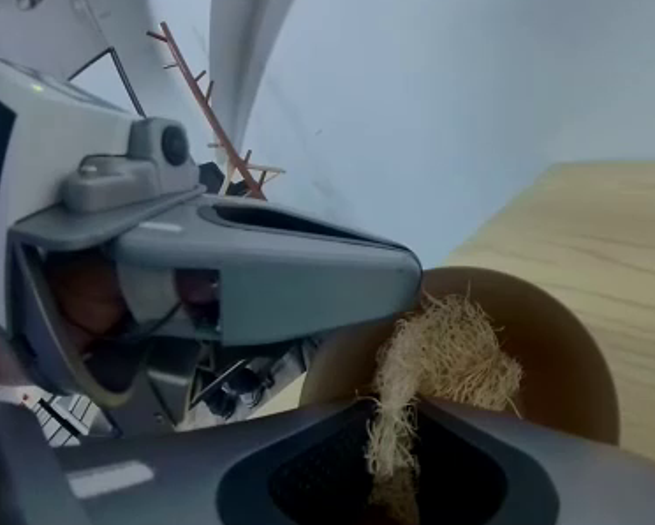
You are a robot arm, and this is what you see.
The spot at pixel (x=360, y=59) from the spot at pixel (x=492, y=32), distance, in meters?
Answer: 0.32m
Is the spot at pixel (x=381, y=231) nearer the camera than the spot at pixel (x=453, y=184) is?
Answer: No
Camera-to-spot at pixel (x=201, y=244) range, in meters?
Answer: 0.07m
Please compare the spot at pixel (x=191, y=66) and the spot at pixel (x=492, y=32) and say which is nearer to the camera.
Answer: The spot at pixel (x=492, y=32)
Looking at this photo, what's the depth of the spot at pixel (x=360, y=59), in meters?
Answer: 0.50m
Find the distance between the spot at pixel (x=340, y=127) and the camera. Report lengths in meters.
Answer: 0.74m
